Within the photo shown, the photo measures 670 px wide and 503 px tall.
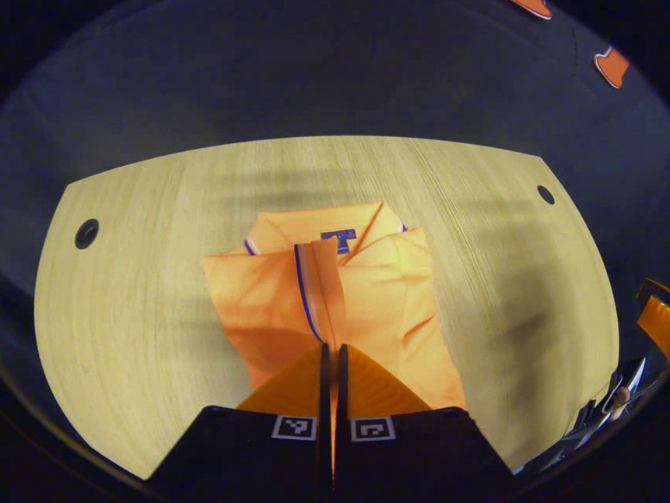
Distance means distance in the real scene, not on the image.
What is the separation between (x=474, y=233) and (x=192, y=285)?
36.9 cm

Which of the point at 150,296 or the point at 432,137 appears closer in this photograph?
the point at 150,296

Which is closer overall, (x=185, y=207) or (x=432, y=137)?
(x=185, y=207)

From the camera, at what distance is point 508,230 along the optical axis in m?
0.319

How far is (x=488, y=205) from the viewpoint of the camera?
0.337 metres

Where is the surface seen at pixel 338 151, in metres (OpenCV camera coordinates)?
(0.005, -0.175, 0.356)

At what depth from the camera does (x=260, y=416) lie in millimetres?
68

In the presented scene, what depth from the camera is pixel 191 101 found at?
23.4cm

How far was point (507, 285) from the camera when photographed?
279 millimetres

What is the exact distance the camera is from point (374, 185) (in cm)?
33.0

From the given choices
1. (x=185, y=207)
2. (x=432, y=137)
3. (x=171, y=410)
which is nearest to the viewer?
(x=171, y=410)

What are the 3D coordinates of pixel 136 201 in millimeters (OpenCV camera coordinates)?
(-310, -87, 291)

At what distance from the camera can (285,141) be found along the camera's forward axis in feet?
1.165

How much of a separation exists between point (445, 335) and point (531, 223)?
11.25 inches

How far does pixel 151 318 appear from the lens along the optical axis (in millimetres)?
225

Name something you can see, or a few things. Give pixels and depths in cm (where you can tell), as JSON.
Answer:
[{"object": "orange polo shirt", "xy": [272, 303], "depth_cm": 23.0}, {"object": "wooden table", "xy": [131, 349]}]

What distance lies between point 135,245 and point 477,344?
461mm

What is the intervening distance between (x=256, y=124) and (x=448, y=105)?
295 millimetres
